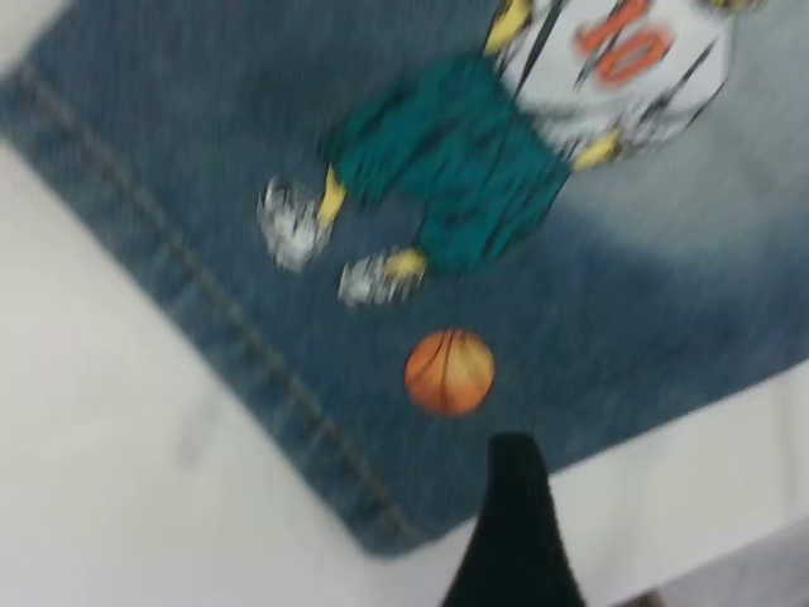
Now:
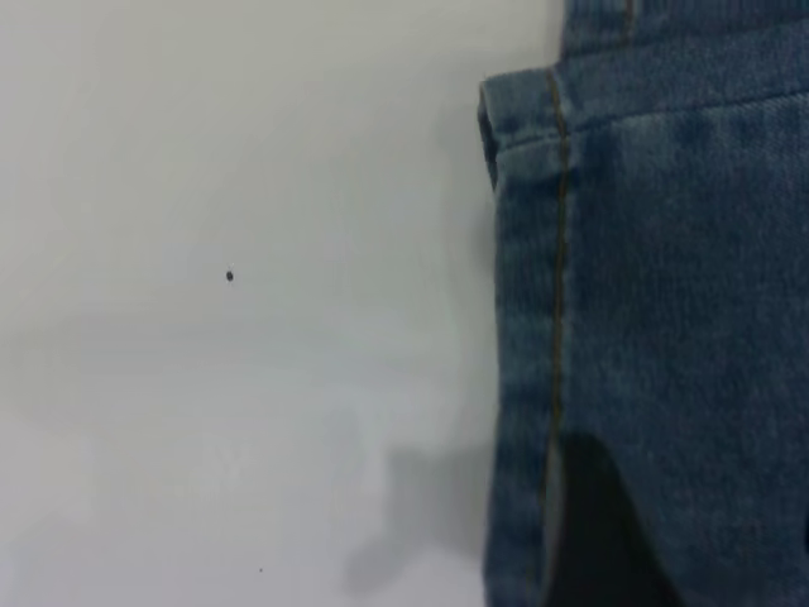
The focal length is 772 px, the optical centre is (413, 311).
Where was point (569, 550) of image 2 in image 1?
on the gripper
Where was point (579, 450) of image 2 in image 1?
on the gripper
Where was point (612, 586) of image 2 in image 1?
on the gripper
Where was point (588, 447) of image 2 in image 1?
on the gripper
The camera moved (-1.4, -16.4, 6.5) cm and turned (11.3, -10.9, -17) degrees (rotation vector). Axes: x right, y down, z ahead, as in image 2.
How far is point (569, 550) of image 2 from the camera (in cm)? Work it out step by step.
In image 1: it moves with the camera, so can't triangulate
Depth by eye ≈ 9.1 cm
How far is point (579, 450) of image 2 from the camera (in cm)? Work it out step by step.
In image 1: it moves with the camera, so can't triangulate
Depth by eye ≈ 11.9 cm
